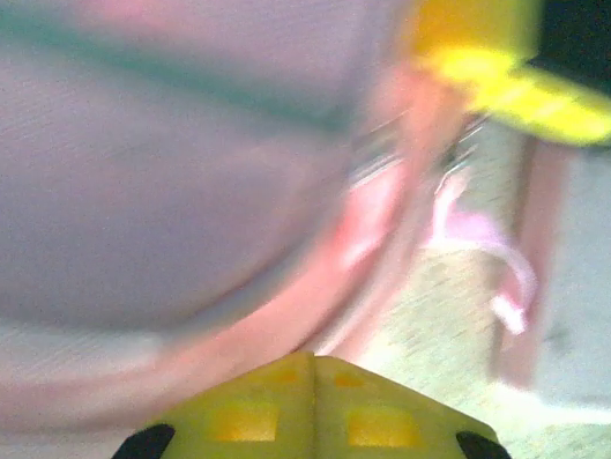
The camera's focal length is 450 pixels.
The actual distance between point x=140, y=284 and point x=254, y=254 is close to 5.2cm.
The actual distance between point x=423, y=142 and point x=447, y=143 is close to 1.6cm.
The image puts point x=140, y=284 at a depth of 19.6cm.
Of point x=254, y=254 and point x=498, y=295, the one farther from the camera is point x=498, y=295.
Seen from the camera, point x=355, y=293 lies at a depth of 23.3cm.
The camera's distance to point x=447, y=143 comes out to 24.5cm.
